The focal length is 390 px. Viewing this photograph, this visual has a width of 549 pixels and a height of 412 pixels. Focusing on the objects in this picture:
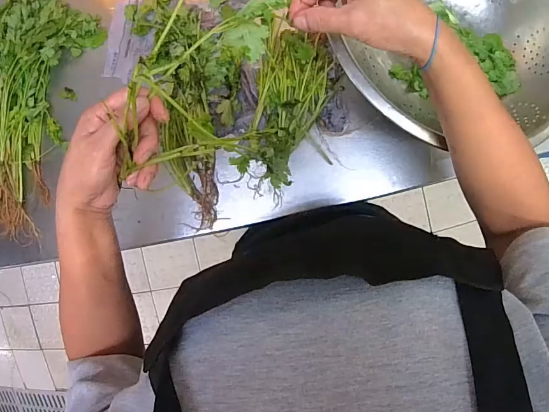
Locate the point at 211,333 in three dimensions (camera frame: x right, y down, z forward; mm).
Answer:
(-39, 81, 237)

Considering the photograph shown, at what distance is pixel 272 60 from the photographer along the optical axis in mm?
471

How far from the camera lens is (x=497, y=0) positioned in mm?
428

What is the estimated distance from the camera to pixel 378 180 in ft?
1.580

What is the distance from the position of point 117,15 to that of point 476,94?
1.610ft

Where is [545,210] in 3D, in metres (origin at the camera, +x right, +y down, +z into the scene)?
(0.237, 0.011, 0.283)

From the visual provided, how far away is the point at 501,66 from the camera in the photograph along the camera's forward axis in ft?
1.410

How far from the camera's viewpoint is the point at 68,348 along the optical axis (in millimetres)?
346

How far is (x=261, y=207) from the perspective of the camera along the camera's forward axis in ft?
1.613

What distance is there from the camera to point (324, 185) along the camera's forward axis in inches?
18.94

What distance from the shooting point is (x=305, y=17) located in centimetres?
28.1

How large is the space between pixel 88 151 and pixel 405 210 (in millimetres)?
1104

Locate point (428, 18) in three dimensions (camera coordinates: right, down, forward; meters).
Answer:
(0.113, -0.133, 0.244)

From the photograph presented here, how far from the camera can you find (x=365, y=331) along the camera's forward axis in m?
0.216

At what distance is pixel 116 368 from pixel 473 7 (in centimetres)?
61.2
